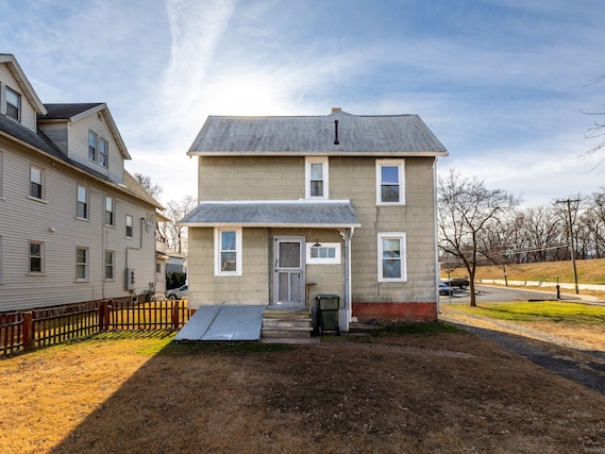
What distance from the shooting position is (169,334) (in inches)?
451

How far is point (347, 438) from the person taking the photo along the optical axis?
4.64m

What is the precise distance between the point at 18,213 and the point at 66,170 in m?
3.24

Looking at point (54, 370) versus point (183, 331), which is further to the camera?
point (183, 331)

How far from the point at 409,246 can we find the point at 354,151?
12.4ft

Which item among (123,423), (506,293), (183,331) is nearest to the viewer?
(123,423)

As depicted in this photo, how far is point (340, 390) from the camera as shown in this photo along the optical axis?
6278 millimetres

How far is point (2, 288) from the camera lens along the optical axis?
13.0 meters

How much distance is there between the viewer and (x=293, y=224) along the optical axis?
12.0m

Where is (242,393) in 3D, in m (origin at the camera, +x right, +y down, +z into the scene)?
(-0.92, 2.58, 6.09)

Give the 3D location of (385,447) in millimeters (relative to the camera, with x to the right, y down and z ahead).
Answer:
(930, 2470, 4425)

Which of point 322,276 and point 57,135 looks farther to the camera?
point 57,135

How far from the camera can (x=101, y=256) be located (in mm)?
18934

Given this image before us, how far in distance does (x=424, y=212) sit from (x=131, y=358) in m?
10.1

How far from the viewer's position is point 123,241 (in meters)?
21.2

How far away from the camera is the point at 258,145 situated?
45.6 feet

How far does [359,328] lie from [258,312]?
3208mm

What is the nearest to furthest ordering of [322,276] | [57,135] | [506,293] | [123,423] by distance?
[123,423]
[322,276]
[57,135]
[506,293]

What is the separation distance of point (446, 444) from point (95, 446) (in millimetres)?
3933

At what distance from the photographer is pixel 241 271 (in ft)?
40.7

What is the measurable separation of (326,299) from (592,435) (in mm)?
6980

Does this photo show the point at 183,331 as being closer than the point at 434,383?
No

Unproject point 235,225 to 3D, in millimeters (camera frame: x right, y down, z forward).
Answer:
(-2058, -36, 12064)
